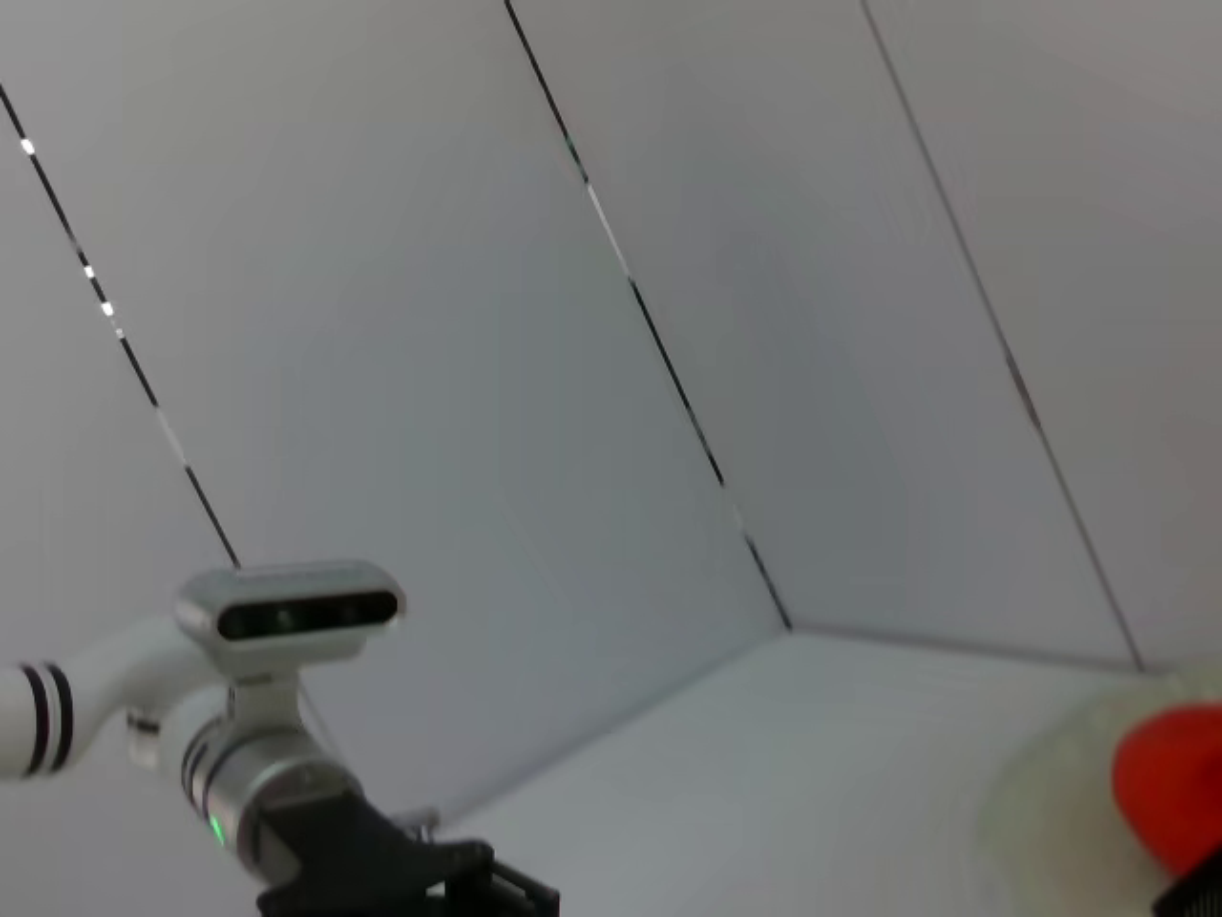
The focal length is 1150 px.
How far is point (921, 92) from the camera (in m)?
0.649
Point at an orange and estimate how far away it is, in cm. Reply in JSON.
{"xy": [1177, 784], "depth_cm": 46.6}
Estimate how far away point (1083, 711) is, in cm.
65.3
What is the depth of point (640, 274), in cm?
101.3
